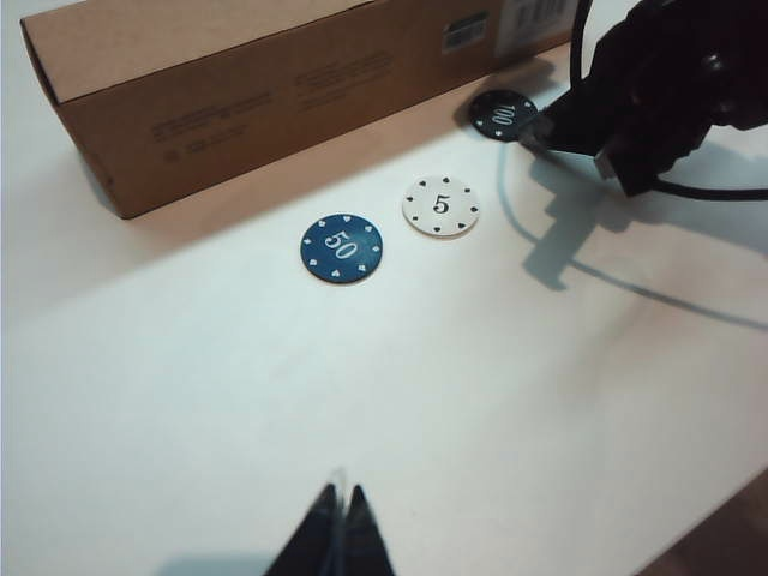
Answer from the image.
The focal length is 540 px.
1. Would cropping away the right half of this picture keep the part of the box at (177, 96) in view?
yes
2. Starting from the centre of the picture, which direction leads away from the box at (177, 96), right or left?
right
